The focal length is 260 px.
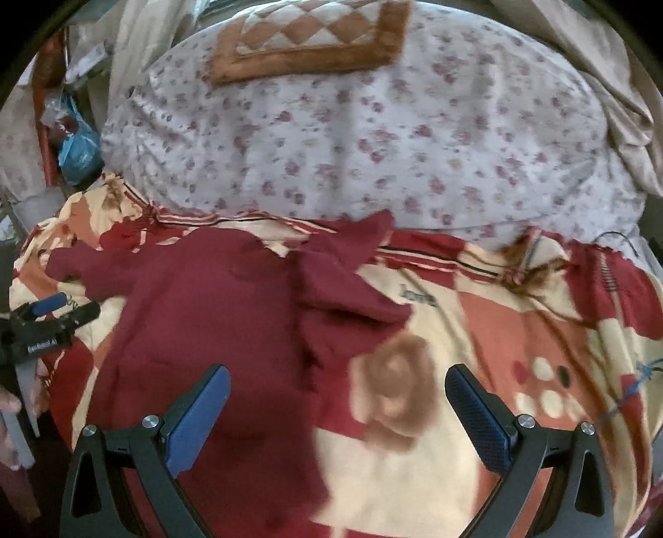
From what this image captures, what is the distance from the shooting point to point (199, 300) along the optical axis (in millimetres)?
320

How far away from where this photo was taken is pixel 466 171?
14.49 inches

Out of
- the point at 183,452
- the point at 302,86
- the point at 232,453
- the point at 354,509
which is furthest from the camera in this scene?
the point at 302,86

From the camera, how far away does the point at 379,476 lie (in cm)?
18.0

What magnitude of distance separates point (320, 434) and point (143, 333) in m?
0.26

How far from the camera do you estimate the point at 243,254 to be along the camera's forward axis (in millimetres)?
399

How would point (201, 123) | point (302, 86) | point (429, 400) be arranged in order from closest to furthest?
1. point (429, 400)
2. point (302, 86)
3. point (201, 123)

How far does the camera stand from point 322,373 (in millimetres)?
226

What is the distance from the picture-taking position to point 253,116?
395 millimetres

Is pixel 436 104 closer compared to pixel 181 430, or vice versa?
pixel 181 430

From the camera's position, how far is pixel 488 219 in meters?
0.38

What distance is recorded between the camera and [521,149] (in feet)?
1.09

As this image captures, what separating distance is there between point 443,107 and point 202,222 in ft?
1.72

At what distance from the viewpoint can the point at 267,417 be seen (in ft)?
0.70

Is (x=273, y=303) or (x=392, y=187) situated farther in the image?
(x=392, y=187)

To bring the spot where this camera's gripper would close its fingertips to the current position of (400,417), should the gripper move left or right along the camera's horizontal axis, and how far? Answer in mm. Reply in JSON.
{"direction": "right", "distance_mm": 63}

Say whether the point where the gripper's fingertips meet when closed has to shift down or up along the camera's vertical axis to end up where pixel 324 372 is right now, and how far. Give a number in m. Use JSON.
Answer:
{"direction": "down", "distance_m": 0.036}

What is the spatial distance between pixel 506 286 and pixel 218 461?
1.552 ft

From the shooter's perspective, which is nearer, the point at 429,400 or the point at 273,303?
the point at 429,400

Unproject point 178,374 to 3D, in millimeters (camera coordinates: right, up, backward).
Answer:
(-167, -88, -229)

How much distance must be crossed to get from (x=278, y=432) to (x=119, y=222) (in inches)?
23.15

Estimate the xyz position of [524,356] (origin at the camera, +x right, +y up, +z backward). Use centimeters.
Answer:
(25.5, -8.4, -26.3)

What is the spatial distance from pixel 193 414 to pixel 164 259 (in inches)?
14.76

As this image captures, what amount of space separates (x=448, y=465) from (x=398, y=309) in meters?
0.17

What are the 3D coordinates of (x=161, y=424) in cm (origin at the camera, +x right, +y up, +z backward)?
(-5.7, -4.3, -6.2)

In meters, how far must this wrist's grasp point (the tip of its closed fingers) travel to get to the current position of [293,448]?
0.13

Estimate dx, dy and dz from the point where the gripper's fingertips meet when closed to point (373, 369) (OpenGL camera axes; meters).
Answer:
(0.040, -0.043, -0.125)
